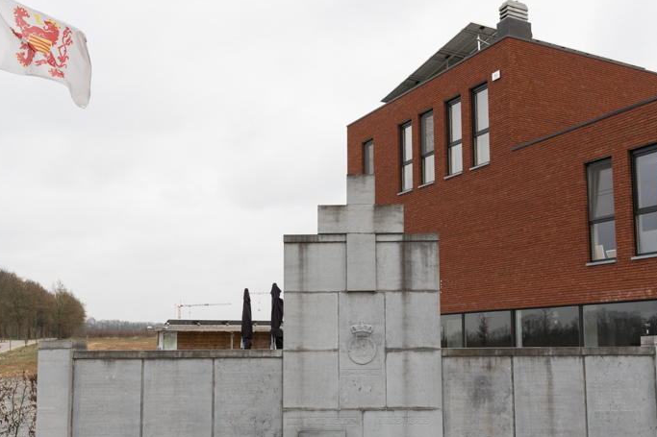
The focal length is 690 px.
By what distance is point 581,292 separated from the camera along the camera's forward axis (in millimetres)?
17893

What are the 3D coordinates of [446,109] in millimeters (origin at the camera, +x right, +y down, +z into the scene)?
(4132, -3813, 23933)

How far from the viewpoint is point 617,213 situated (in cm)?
1710

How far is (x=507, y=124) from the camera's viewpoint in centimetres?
2075

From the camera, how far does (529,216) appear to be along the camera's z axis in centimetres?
1972

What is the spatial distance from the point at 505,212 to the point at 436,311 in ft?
41.3

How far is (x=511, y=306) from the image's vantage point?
20.2m

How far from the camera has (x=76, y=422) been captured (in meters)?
8.73

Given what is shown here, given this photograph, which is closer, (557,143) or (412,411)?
(412,411)

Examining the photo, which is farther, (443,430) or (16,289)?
(16,289)

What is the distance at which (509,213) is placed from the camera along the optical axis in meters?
20.5

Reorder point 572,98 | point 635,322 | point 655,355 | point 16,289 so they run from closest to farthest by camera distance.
1. point 655,355
2. point 635,322
3. point 572,98
4. point 16,289

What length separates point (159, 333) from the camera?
852 inches

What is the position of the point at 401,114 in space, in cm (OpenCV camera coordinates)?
(280, -395, 2627)

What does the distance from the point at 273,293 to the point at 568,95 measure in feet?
48.8

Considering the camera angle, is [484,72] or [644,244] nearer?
[644,244]

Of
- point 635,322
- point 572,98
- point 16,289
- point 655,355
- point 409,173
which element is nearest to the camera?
point 655,355

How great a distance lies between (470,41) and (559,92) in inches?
265

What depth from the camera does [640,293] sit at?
16.3m

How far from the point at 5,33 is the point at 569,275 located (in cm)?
1448

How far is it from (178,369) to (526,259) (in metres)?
13.3

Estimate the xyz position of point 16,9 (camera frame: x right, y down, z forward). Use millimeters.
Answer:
(-4251, -2863, 9721)

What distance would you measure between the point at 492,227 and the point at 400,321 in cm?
1305
